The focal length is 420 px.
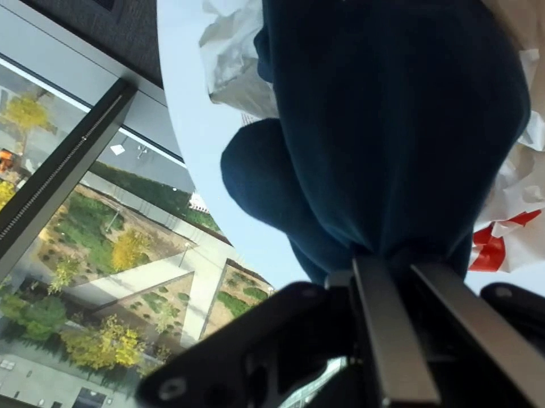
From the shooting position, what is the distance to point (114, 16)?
119.7 cm

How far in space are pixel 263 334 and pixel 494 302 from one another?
0.223 feet

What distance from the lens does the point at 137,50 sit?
126.1 centimetres

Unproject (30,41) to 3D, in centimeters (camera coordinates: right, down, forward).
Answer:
(-71.3, -48.3, 129.5)

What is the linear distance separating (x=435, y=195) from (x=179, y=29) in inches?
13.25

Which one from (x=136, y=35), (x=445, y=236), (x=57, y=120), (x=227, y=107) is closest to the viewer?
(x=445, y=236)

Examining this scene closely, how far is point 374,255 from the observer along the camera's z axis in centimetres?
14.5

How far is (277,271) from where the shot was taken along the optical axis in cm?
63.4

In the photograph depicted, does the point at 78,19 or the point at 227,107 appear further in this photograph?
the point at 78,19

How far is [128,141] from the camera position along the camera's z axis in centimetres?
153.1

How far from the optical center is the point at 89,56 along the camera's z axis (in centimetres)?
129.3

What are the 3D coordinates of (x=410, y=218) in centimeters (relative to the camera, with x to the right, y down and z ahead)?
(4.8, 0.5, 14.3)

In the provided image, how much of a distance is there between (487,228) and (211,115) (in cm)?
31.1

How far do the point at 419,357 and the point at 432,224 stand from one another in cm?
6.8

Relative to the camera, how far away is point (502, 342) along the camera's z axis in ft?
0.29

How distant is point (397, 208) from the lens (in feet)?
0.47

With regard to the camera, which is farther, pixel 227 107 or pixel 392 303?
pixel 227 107

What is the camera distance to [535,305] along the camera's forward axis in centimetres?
11.0

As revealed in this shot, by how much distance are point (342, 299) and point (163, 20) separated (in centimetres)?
36.2

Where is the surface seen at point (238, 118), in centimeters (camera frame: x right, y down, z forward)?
(-3.6, -9.3, 45.4)

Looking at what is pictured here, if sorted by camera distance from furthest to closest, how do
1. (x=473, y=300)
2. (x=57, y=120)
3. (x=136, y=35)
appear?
(x=57, y=120) → (x=136, y=35) → (x=473, y=300)

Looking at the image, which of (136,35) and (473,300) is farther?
(136,35)

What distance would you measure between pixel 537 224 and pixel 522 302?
0.32m
